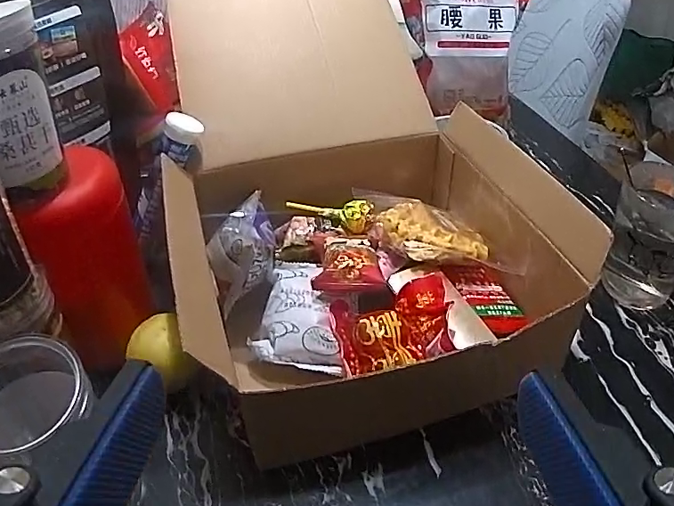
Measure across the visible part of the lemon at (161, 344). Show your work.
True size ≈ 5.0 cm
Edge pixels: (139, 326), (194, 373)
Size in the image = √((194 - 139)² + (373 - 326)²) = 72 px
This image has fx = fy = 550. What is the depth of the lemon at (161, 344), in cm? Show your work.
Depth = focal length · true size / size in the image = 550 · 5.0 / 72 = 38.2 cm
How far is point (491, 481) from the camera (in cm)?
31.5
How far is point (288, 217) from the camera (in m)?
0.509
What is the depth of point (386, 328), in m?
0.368
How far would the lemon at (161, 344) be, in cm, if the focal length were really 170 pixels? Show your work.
Depth = focal length · true size / size in the image = 170 · 5.0 / 72 = 11.8 cm
